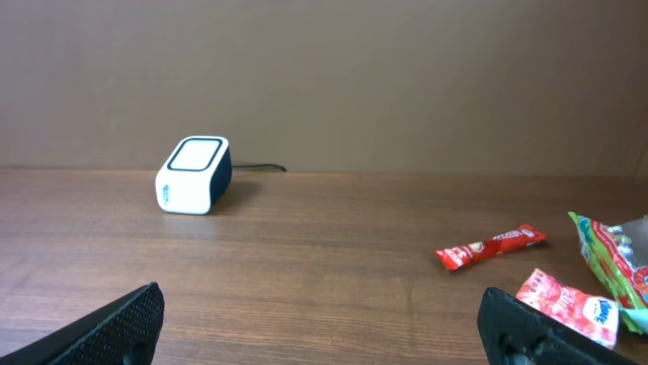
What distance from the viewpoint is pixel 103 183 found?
2.049 feet

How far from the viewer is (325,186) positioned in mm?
585

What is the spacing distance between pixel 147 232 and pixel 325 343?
31.3 cm

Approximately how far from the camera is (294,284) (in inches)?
14.35

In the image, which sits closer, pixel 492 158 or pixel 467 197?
pixel 467 197

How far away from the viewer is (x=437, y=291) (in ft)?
1.14

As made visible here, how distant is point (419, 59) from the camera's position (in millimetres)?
535

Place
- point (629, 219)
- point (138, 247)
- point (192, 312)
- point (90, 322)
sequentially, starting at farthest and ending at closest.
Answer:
point (629, 219) → point (138, 247) → point (192, 312) → point (90, 322)

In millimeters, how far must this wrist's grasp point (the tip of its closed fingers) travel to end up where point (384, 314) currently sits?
255

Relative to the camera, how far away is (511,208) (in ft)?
1.64

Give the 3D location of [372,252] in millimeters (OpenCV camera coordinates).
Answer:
(64, 90, 413)

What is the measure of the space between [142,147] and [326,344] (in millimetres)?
559

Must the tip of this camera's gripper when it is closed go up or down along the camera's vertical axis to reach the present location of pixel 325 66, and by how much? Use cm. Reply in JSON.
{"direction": "up", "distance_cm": 22.9}

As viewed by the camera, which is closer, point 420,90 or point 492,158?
point 420,90

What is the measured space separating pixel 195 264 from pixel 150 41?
1.327 ft

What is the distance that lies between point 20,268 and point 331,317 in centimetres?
38.9

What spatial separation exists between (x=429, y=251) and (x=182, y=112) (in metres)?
0.50

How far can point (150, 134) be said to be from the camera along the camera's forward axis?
64.3cm

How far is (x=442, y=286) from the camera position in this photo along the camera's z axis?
356mm

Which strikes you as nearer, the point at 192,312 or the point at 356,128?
the point at 192,312

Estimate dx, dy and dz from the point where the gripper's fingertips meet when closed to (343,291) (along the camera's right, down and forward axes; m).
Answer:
(0.025, 0.083, 0.258)

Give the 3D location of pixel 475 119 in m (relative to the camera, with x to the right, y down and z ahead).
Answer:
(0.269, -0.108, 0.570)

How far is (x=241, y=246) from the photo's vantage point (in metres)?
0.43

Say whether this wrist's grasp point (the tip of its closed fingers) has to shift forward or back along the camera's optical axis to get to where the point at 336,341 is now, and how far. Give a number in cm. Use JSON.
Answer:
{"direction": "forward", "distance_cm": 20.1}

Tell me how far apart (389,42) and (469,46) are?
0.415 ft

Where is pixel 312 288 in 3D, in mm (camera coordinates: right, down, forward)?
(-9, 116, 357)

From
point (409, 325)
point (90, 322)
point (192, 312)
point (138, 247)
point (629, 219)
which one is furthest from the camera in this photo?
point (629, 219)
